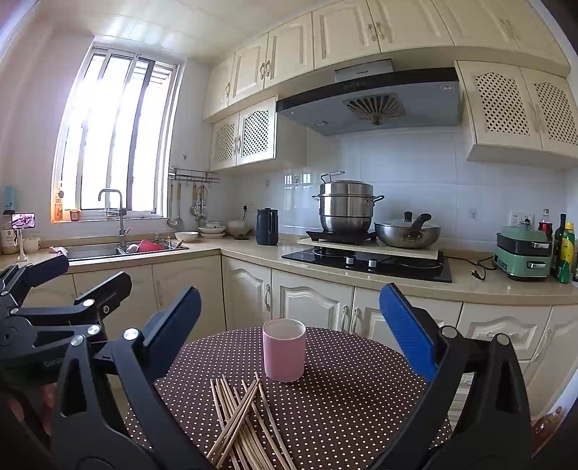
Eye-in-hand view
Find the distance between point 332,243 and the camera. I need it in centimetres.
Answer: 96.5 cm
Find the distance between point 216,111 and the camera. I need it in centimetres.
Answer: 149.1 cm
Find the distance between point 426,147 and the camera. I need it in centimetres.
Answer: 101.1 cm
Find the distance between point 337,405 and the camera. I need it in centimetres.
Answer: 27.5 cm
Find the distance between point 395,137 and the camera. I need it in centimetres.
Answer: 112.5 cm
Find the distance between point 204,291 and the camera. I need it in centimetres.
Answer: 114.0 cm
